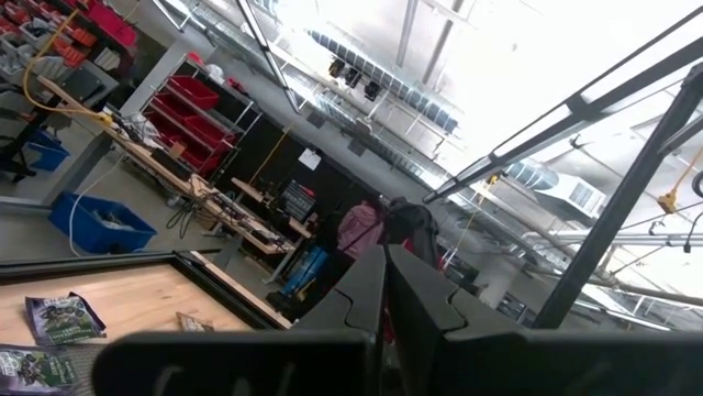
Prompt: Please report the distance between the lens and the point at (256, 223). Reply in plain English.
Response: The distance from the camera to the point at (256, 223) is 7.8 ft.

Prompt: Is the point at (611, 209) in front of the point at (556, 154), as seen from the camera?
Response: yep

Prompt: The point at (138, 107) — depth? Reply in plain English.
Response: Judging by eye, the point at (138, 107) is 15.7 ft from the camera.

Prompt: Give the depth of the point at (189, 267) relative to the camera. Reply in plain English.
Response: In camera coordinates, the point at (189, 267) has a depth of 2.5 ft.

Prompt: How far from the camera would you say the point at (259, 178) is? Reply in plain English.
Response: The depth of the point at (259, 178) is 16.3 ft.

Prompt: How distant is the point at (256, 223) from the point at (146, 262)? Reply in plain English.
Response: The estimated distance from the point at (256, 223) to the point at (146, 262) is 5.6 ft.

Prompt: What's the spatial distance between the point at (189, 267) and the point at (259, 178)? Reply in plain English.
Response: The real-world distance between the point at (189, 267) and the point at (259, 178) is approximately 14.2 ft.

